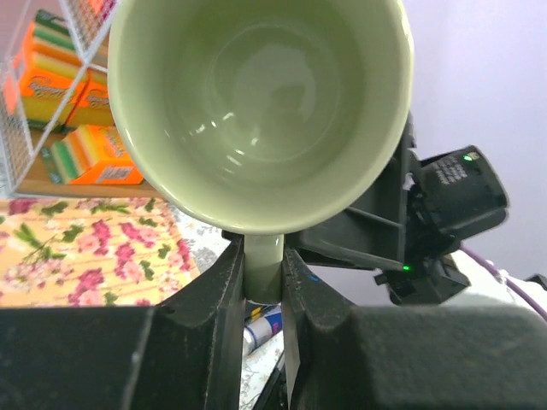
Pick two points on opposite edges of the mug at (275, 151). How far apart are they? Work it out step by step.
Physical size ≈ 8.6 cm
Opposite edges: (129, 151), (393, 151)
Size in the image = 393 - 129 = 264 px
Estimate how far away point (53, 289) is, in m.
0.421
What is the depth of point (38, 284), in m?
0.412
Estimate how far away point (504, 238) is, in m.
0.641
